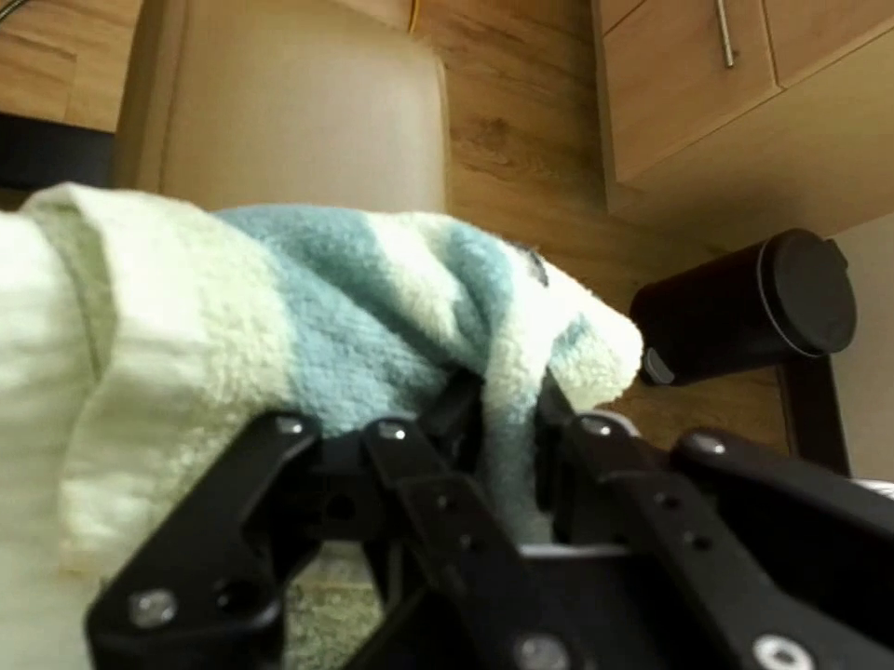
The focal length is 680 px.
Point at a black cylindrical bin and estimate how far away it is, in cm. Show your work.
Pixel: (758, 308)
Endpoints: (730, 254), (754, 368)
Size in pixels = sqrt((754 - 730)**2 + (368 - 254)**2) = 116 px
True size ~ 19.2 cm
Distance from the camera = focal length * true size / size in pixels = 680 * 19.2 / 116 = 112.6 cm
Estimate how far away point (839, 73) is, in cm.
91.5
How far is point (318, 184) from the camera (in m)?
0.20
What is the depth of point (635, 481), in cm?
10.6
